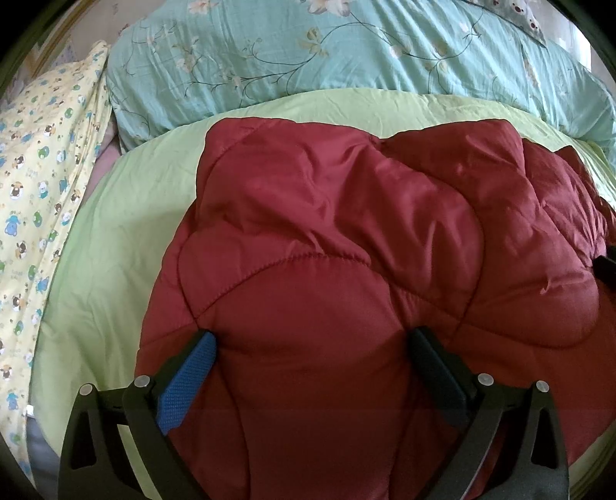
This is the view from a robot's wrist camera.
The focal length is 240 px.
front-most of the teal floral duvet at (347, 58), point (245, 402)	point (245, 402)
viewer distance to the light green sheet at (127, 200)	13.3 inches
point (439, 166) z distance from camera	5.6 inches
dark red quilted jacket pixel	(347, 231)
